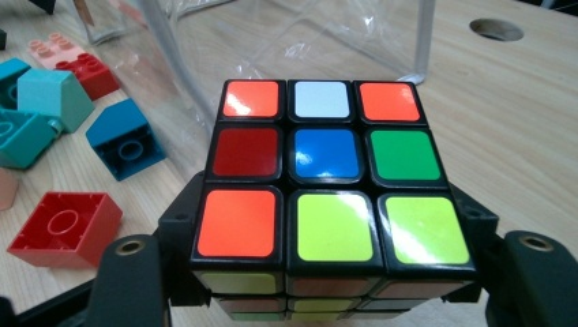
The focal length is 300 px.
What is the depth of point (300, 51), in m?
0.275
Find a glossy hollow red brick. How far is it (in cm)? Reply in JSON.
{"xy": [67, 233], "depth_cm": 13.5}
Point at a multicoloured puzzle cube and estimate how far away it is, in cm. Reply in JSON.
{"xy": [330, 241], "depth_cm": 6.0}
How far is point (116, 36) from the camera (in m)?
0.296
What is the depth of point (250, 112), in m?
0.082
